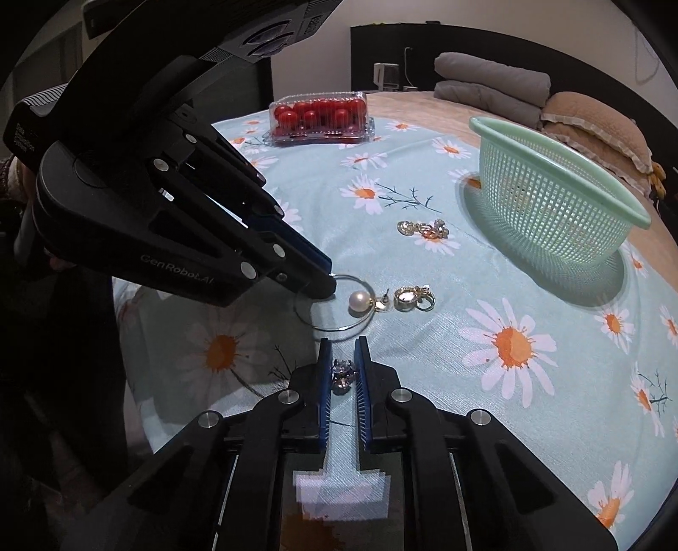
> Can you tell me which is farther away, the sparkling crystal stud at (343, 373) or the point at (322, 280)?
point at (322, 280)
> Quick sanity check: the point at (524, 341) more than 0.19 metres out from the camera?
No
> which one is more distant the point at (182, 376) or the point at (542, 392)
point at (182, 376)
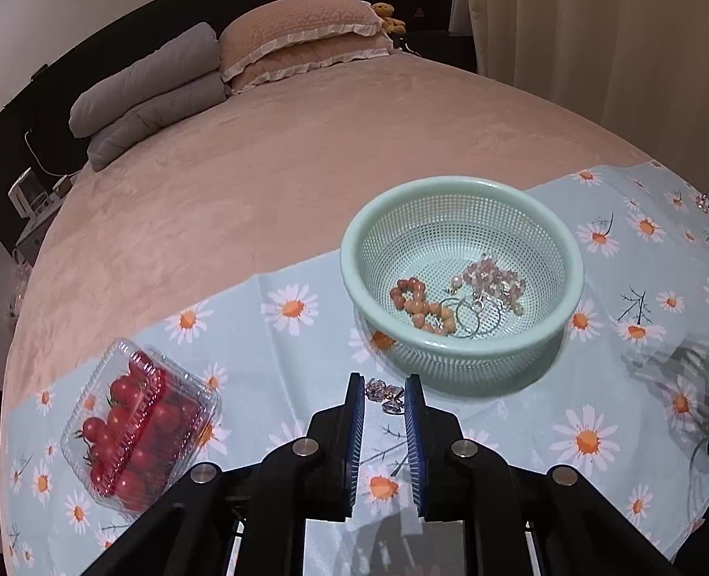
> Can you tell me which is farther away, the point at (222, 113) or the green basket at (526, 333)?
point at (222, 113)
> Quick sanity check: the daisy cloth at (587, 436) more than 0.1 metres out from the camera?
Yes
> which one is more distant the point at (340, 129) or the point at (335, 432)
point at (340, 129)
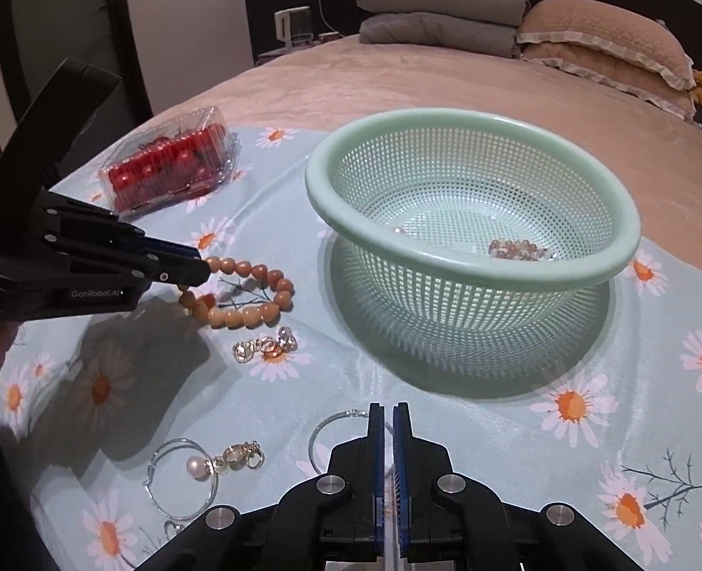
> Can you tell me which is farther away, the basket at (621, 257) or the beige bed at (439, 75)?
beige bed
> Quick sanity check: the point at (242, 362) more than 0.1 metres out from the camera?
Yes
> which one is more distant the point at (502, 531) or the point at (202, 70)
point at (202, 70)
